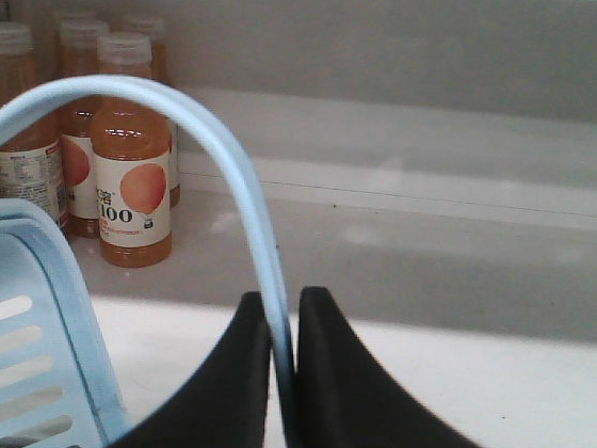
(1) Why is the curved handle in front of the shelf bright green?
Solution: It's light blue, not green.
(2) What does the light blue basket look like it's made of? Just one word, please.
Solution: Plastic
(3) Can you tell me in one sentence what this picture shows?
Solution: A few bottles of reddish-brown liquid stand at the left of a mostly empty pale shelf, with a light blue basket and its handle in front and dark gripper fingers at the bottom.
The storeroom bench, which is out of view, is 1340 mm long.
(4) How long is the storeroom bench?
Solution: 1340 mm
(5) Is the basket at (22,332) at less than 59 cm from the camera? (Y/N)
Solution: Y
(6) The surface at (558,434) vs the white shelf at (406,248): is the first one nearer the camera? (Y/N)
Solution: Y
